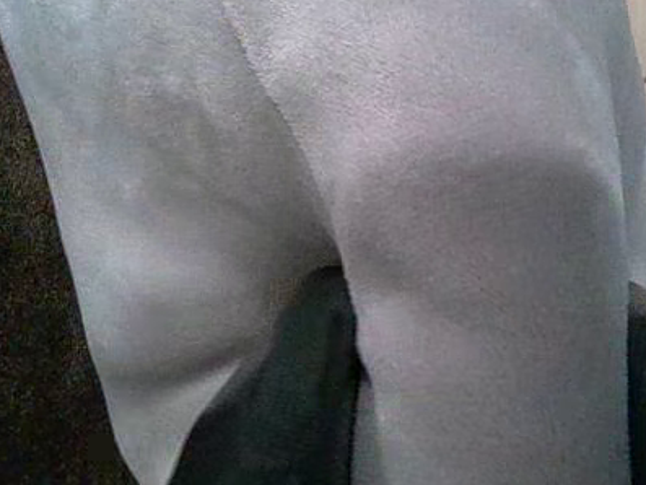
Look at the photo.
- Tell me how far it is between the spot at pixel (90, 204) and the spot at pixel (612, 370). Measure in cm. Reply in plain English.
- It comes to 8.5 centimetres.
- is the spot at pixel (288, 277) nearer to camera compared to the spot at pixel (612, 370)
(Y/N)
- N
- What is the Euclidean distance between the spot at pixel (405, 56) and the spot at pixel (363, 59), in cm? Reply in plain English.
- 0.4 centimetres or so.
